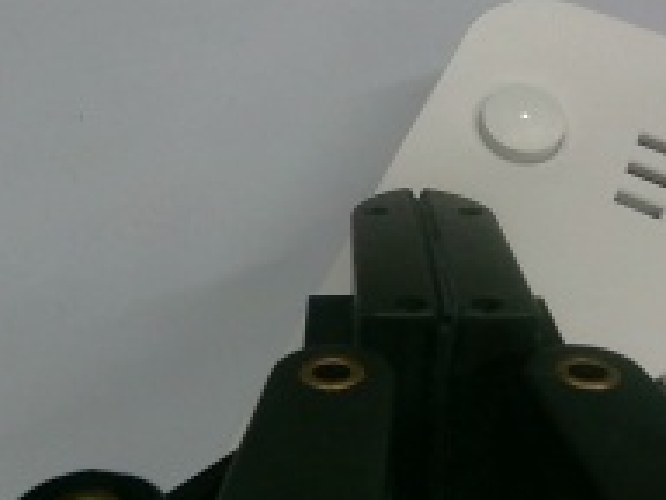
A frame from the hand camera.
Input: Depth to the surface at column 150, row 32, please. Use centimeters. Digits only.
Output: 18.5
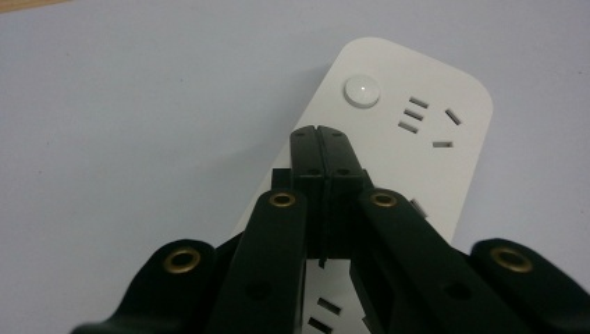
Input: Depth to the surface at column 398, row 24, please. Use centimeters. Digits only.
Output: 18.2
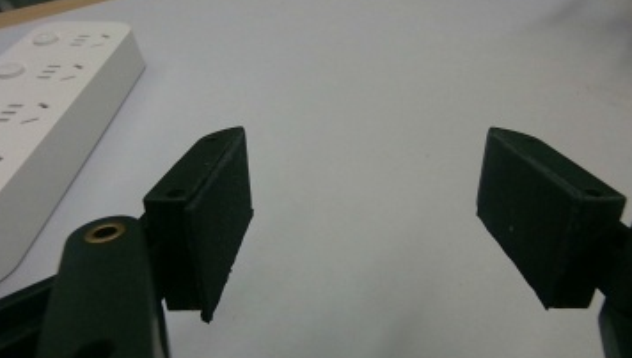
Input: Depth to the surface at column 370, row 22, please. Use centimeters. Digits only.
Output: 36.9
